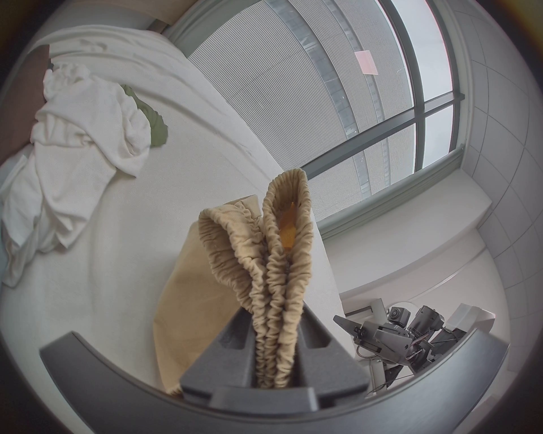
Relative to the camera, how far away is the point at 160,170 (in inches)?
8.12

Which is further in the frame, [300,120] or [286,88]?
[300,120]

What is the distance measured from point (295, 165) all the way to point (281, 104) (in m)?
0.55

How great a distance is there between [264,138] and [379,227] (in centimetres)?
171.9

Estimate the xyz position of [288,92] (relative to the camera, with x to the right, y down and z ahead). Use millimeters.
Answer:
(119, -907, 855)

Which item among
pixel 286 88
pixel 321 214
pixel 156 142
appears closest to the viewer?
pixel 156 142

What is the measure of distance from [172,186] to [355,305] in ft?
8.35

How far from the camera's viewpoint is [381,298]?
1.56m

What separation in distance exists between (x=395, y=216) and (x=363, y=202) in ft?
1.84

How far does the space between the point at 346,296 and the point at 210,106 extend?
93.91 inches

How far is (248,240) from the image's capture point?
68 millimetres

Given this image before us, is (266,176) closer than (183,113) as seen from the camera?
No

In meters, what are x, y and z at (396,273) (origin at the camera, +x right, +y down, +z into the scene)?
(1.547, 0.694, 1.402)

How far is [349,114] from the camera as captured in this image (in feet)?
3.28

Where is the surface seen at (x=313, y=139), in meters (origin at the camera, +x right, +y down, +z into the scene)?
(0.367, -0.688, 1.161)

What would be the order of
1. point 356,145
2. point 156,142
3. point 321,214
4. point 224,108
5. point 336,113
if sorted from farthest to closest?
1. point 321,214
2. point 356,145
3. point 336,113
4. point 224,108
5. point 156,142

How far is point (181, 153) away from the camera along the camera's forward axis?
0.864ft

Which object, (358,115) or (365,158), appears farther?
(365,158)

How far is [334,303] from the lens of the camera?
733 millimetres

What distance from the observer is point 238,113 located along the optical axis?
3.023 ft

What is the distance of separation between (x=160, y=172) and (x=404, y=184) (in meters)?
2.11

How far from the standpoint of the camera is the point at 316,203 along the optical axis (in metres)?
1.61

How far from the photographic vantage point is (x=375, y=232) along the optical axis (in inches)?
64.05
